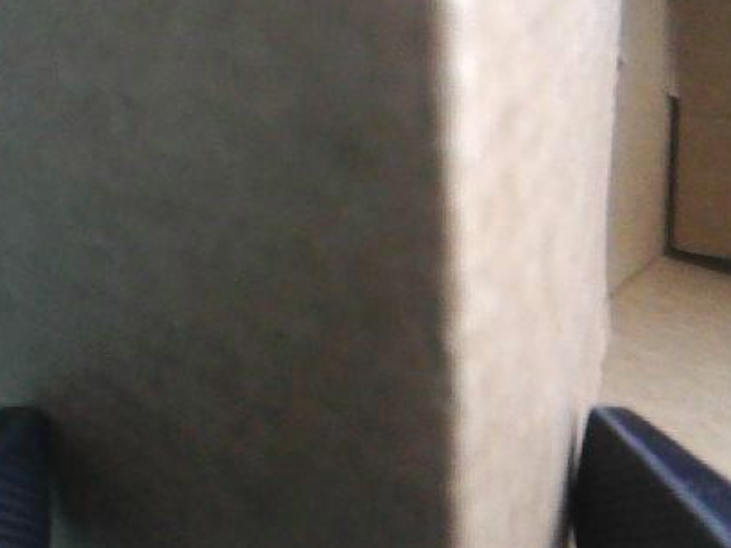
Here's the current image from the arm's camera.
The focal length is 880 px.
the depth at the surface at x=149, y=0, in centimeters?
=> 7.4cm from the camera.
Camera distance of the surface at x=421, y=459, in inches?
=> The surface at x=421, y=459 sits about 2.9in away.
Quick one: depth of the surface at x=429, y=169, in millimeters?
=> The camera is 64mm from the surface at x=429, y=169.
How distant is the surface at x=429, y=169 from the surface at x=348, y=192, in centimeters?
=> Estimated: 0.8cm.
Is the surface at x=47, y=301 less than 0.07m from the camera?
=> No.
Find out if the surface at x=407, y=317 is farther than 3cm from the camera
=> Yes.
